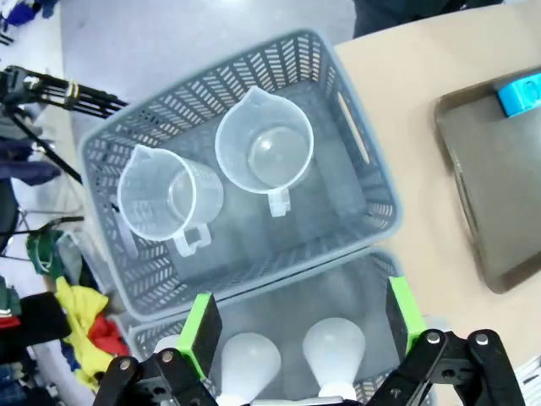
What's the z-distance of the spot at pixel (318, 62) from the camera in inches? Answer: 12.6 inches
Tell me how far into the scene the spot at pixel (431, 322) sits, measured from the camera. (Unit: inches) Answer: 3.9 inches
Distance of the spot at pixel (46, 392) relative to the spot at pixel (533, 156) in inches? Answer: 106.8 inches
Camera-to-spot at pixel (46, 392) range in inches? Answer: 58.0 inches
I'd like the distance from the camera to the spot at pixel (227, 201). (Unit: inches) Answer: 16.1 inches
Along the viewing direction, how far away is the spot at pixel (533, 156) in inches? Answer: 13.4 inches
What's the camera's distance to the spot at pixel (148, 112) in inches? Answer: 12.5 inches
